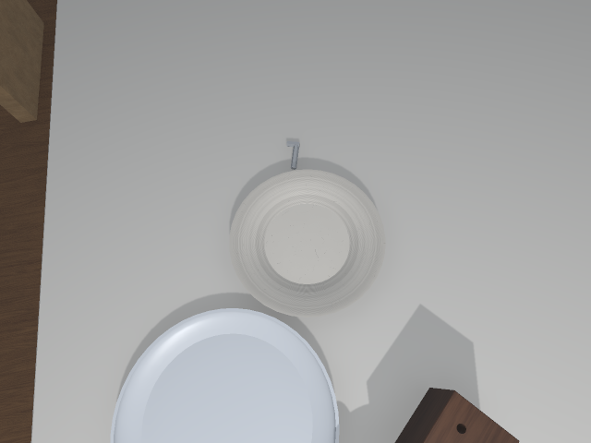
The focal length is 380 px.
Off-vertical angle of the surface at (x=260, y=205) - 66°
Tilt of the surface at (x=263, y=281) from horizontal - 24°
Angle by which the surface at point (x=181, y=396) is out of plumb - 90°
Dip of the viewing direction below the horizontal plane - 68°
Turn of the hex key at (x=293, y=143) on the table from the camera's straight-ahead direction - 10°
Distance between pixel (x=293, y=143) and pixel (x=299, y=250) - 13 centimeters
